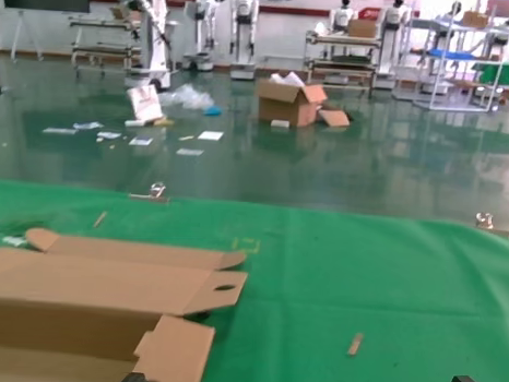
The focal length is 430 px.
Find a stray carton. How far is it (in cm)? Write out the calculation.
Location: (291, 104)
Endpoints: (259, 101), (317, 107)
Span in pixels = √((317 − 259)² + (107 − 101)²) = 58 px
Actual span ≈ 56.6 cm
Depth = focal length × actual span ÷ span in pixels = 430 × 56.6 ÷ 58 = 419.6 cm
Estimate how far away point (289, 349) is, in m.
0.436
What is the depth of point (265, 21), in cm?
582.4
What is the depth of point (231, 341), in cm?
44.0
